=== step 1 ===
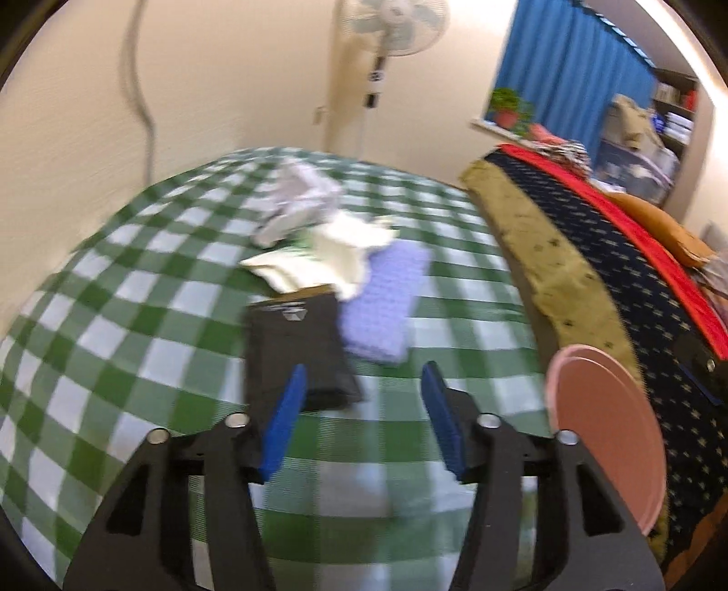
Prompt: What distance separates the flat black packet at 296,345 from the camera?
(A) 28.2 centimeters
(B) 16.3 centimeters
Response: B

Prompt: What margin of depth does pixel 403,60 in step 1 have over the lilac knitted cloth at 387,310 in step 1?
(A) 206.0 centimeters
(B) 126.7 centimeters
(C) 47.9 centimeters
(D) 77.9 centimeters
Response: D

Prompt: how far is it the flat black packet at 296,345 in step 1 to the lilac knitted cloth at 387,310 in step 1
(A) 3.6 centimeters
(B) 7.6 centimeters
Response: B

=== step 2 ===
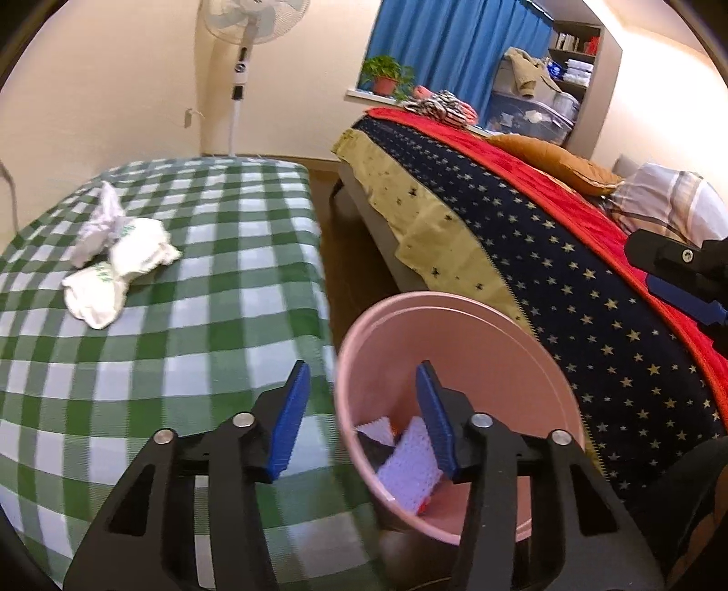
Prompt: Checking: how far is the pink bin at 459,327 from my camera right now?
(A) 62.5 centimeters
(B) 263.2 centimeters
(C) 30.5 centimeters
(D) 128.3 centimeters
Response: C

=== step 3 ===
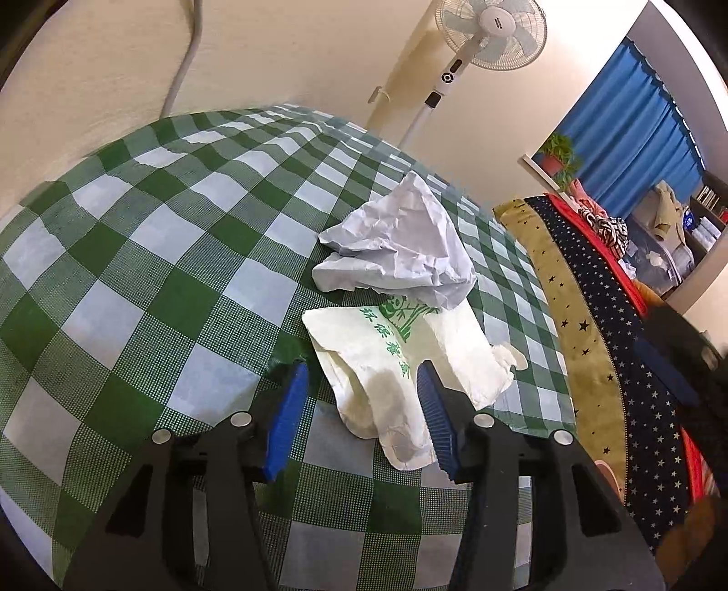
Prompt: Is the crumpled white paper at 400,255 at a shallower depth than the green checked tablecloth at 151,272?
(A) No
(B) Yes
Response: A

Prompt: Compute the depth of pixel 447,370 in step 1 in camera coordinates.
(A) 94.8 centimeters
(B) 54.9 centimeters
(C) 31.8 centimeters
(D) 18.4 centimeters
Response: D

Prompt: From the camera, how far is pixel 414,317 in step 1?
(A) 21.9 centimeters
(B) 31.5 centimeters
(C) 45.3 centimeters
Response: A

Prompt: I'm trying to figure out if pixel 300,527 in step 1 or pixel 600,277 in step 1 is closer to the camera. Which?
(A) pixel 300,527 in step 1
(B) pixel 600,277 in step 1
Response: A

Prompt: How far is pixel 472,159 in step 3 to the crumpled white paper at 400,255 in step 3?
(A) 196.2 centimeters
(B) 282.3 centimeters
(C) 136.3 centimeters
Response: C

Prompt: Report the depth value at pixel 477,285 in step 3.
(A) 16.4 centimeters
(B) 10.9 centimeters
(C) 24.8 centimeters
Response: C

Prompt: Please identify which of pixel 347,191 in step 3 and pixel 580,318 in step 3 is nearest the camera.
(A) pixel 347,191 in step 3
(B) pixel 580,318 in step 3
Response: A

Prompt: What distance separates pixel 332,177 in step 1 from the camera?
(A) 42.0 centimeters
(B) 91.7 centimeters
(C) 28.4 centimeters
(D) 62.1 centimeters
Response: A

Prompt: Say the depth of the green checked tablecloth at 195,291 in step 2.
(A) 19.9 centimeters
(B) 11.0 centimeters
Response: A

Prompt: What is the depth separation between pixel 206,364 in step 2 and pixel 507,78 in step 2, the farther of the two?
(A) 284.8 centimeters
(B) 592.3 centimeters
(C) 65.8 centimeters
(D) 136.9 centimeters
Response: D

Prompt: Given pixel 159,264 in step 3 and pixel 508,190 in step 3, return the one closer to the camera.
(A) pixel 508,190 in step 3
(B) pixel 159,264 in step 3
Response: B

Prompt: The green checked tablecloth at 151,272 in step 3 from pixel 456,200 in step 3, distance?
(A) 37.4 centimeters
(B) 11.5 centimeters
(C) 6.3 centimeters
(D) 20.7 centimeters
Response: A

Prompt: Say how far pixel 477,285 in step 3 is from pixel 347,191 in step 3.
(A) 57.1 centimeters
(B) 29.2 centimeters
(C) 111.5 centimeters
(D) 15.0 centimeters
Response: D

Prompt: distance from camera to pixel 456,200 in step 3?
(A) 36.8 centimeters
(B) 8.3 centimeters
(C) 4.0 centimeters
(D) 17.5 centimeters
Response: A

